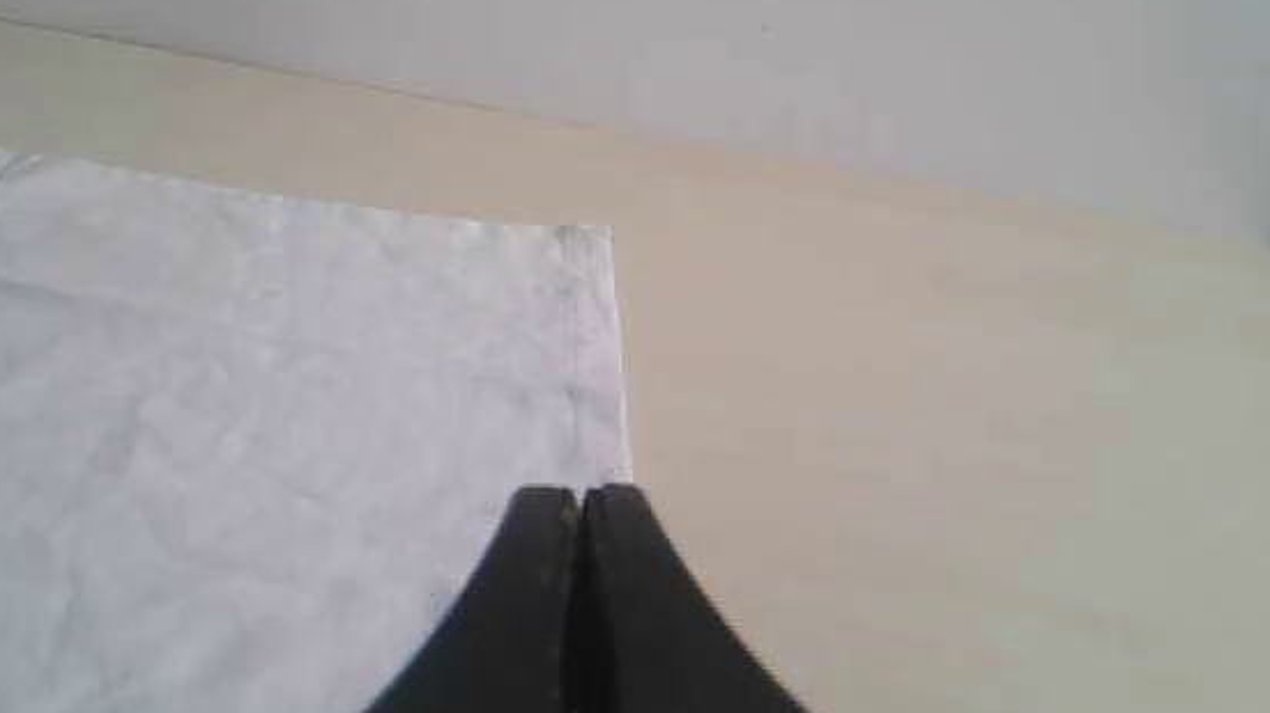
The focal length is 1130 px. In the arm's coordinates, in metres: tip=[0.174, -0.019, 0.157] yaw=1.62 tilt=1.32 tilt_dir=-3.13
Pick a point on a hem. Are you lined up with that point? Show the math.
Hem: at (592, 343)
Where the gripper would land if lowered vertically: below the image
Offset right in the image ≈ 0.038 m
Offset up in the image ≈ 0.282 m
Image right, in the arm's axes = (cos(yaw), sin(yaw)) = (cos(1.62), sin(1.62)) = (-0.049, 0.999)
Image up, in the arm's axes = (-sin(yaw), cos(yaw)) = (-0.999, -0.049)
Move = offset right * image right + offset up * image up = 0.038 * (-0.049, 0.999) + 0.282 * (-0.999, -0.049) = (-0.284, 0.024) m
Goal = tip + move = (0.174, -0.019) + (-0.284, 0.024) = (-0.110, 0.005) m
Length of the move = sqrt((-0.284)^2 + 0.024^2) = 0.285 m
Lined up (within 0.02 m)? 0.285 >= 0.02, so no
